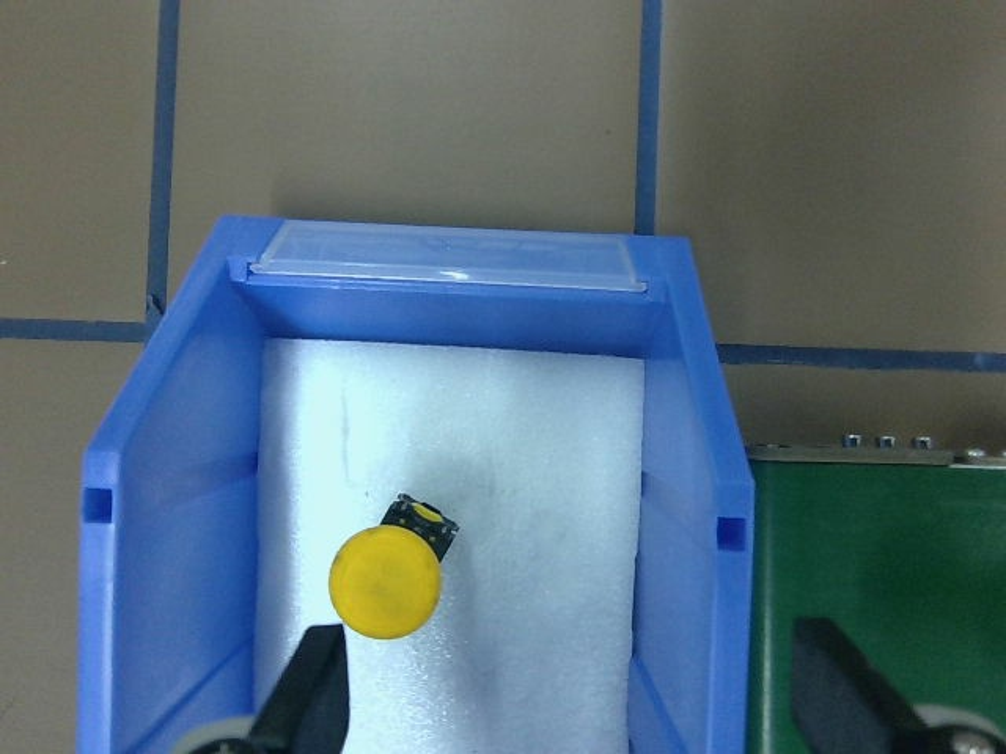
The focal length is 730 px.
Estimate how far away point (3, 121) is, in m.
0.362
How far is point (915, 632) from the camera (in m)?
0.286
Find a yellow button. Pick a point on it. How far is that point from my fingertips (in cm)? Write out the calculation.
Where the fingertips would meet: at (563, 640), depth: about 16.0 cm
Yellow button: at (385, 572), depth: about 24.9 cm
Ahead = object depth - fingertip depth = 24.9 - 16.0 = 8.9 cm
Right of the fingertips: about -5.4 cm
Down from the fingertips: about 0.8 cm
Total distance = sqrt(ahead^2 + right^2 + down^2) = sqrt(8.9^2 + (-5.4)^2 + 0.8^2) = 10.4 cm
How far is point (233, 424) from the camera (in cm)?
30.6
